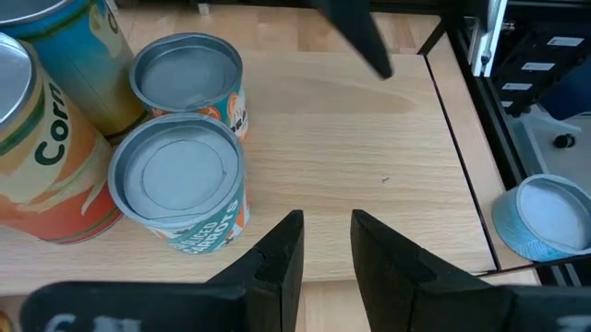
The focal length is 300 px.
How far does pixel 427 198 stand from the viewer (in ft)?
0.699

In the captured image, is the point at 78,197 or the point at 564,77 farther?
the point at 564,77

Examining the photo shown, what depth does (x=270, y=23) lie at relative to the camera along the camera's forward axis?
0.357 meters

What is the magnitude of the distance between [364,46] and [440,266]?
107 millimetres

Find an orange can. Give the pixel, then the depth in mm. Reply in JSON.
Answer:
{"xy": [189, 78], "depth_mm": 181}

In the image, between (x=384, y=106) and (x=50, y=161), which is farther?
(x=384, y=106)

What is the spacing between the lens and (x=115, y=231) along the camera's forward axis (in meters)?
0.187

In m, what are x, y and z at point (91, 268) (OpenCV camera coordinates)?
(-0.122, 0.059, 0.175)

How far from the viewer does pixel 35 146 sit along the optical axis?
11.8cm

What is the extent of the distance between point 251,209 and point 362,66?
16.5 cm

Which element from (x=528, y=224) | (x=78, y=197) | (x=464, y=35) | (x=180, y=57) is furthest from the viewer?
(x=464, y=35)

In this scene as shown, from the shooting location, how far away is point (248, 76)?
25.4 centimetres

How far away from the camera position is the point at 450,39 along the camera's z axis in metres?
0.377

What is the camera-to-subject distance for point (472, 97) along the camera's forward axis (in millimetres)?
334

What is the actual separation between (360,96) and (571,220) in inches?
7.54

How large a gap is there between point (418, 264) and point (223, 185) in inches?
4.16

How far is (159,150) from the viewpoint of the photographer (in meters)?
0.155

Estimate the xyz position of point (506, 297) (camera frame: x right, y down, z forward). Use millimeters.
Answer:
(25, 16, 36)
